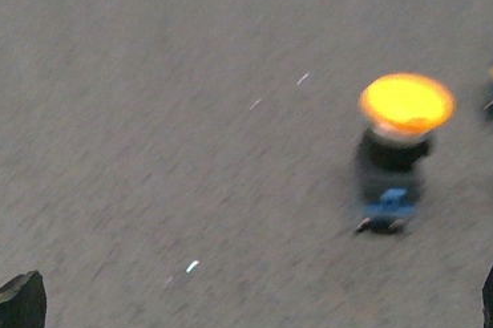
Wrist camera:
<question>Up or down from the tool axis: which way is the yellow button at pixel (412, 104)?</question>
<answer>Down</answer>
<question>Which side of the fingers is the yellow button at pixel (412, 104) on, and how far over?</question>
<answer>Right: 3.4 inches</answer>
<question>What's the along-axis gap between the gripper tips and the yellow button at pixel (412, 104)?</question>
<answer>5.9 inches</answer>
